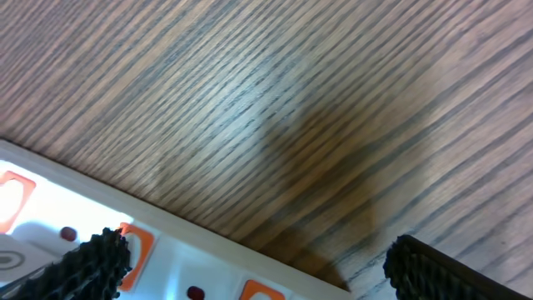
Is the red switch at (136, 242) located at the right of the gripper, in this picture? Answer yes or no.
No.
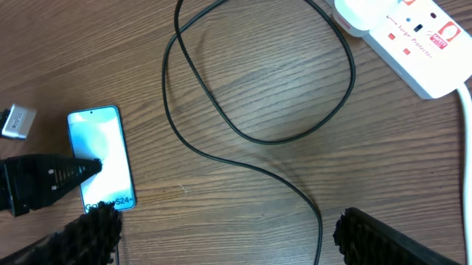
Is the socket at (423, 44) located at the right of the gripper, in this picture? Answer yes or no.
Yes.
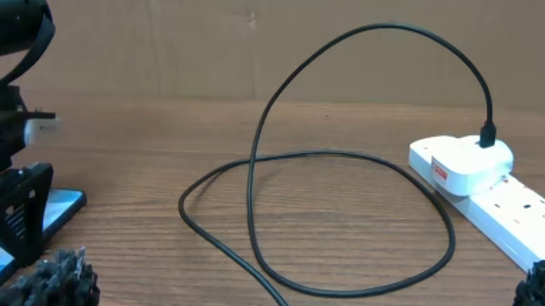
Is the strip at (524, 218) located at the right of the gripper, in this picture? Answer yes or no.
Yes.
